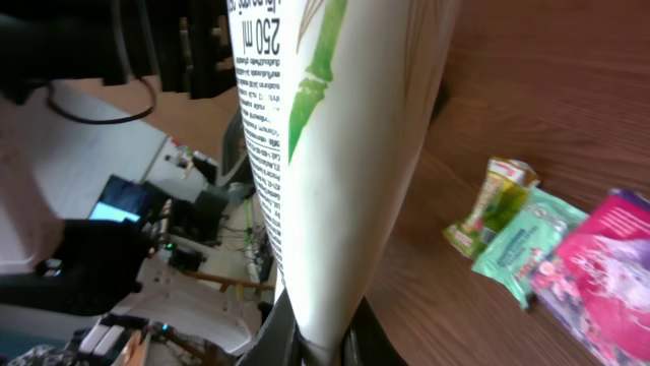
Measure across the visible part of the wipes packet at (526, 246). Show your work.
Real span ≈ 11.7 cm
Edges: (502, 283), (558, 198)
Span in the image = √((558 − 502)² + (283 − 198)²) = 102 px
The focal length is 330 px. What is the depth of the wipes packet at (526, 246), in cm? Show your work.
Depth = focal length × real span ÷ span in the image = 330 × 11.7 ÷ 102 = 37.9 cm
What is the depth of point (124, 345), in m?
1.699
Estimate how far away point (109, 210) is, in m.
2.772
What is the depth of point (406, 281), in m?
0.518
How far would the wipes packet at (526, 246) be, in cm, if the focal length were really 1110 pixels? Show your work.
Depth = focal length × real span ÷ span in the image = 1110 × 11.7 ÷ 102 = 127.3 cm
